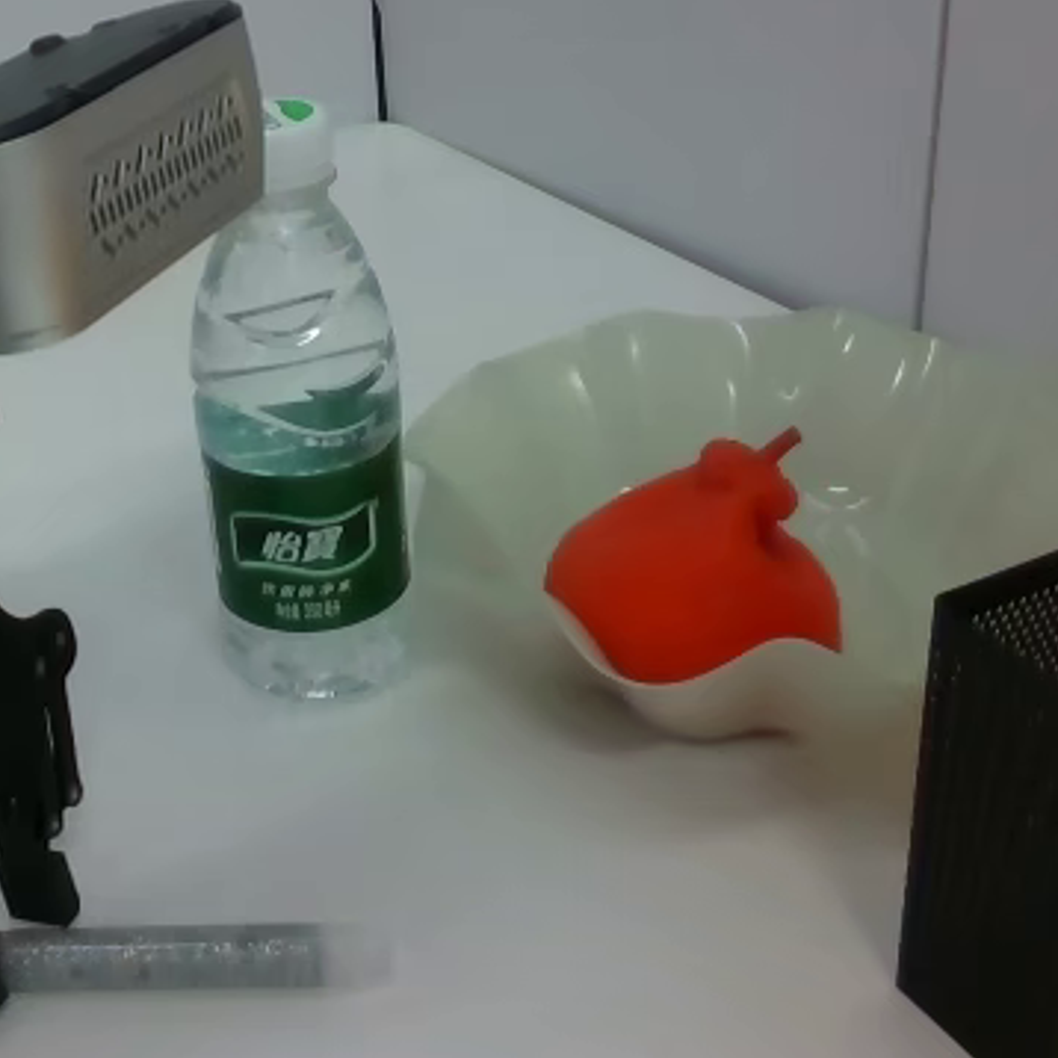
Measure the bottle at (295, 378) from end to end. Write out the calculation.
Actual size ≈ 18.0 cm
Edges: (276, 101), (319, 700)
Size in pixels = √((319 − 276)² + (700 − 101)²) = 601 px
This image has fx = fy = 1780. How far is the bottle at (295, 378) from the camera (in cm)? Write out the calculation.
Depth = focal length × actual size / size in pixels = 1780 × 18.0 / 601 = 53.3 cm
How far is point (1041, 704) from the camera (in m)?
0.350
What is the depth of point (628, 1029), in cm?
42.0
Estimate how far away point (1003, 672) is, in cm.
35.7
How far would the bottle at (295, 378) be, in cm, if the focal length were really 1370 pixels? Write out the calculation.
Depth = focal length × actual size / size in pixels = 1370 × 18.0 / 601 = 41.0 cm
